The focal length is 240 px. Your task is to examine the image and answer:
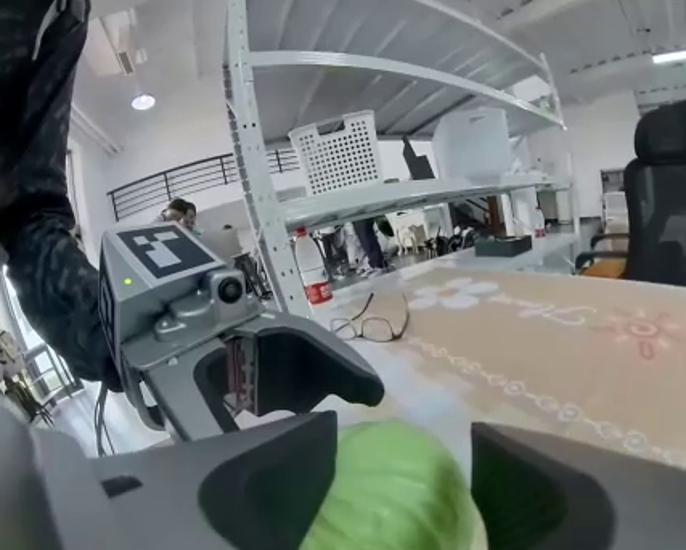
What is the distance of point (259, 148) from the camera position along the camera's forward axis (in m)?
0.563

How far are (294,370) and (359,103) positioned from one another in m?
1.084

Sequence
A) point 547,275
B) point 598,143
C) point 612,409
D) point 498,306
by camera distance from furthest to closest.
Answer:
point 598,143
point 547,275
point 498,306
point 612,409

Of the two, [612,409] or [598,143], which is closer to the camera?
[612,409]

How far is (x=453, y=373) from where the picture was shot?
0.206 metres

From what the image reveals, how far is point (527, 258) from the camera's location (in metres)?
0.972

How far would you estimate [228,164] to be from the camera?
6259 mm

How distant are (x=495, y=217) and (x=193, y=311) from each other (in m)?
5.434

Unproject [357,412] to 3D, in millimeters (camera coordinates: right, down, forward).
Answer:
(9, 127, 205)

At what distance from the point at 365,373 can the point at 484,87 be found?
50.09 inches

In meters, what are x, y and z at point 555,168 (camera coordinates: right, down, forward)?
(4.170, -2.389, 3.621)

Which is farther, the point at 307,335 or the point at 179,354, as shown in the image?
the point at 307,335

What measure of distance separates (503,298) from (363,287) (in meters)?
0.867

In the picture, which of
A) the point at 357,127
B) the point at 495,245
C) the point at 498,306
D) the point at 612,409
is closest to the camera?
the point at 612,409

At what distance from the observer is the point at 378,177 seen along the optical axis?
0.677 meters

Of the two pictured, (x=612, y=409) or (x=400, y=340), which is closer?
(x=612, y=409)

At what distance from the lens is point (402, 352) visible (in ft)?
0.923

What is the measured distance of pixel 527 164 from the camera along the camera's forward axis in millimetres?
1525

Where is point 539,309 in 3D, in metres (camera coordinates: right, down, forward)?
(0.261, 0.042, 0.255)

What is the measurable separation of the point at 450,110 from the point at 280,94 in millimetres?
838

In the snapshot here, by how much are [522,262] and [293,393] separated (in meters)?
1.170

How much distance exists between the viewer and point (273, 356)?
0.178 meters

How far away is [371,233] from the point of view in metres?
3.296
